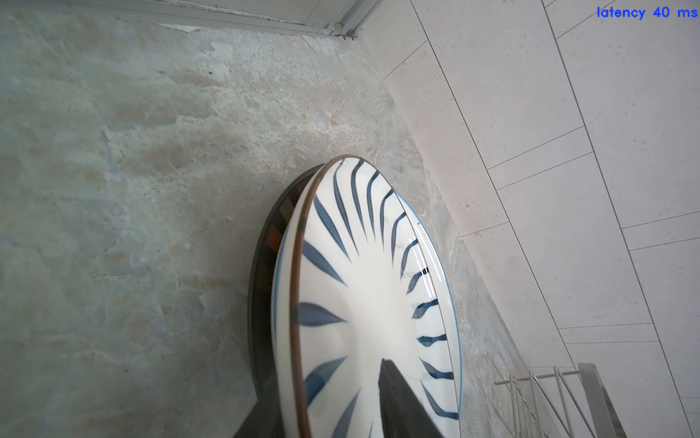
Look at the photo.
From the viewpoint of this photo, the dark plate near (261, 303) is 11.4 cm away.
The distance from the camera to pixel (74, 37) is 11.7 cm.
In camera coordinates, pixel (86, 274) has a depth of 9.7 cm.
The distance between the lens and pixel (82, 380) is 8.9 cm.
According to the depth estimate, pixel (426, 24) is 36.1 cm from the camera.
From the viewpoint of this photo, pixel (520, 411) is 39.8 cm away.
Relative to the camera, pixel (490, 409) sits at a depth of 32.2 cm.
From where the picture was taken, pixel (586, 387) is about 26.7 cm away.
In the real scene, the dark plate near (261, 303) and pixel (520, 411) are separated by 50.2 cm, point to point.
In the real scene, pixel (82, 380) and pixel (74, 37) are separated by 14.4 cm, point to point.
